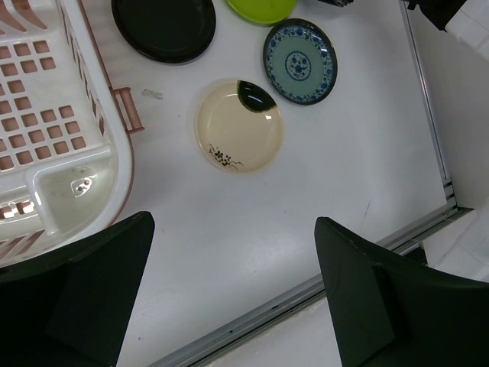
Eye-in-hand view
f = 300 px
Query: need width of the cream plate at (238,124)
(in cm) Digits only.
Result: 15.1
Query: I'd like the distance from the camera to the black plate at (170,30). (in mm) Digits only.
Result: 452
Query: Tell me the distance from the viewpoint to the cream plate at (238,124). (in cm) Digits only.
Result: 49.5
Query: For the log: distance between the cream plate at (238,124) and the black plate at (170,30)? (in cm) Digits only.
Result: 17.4
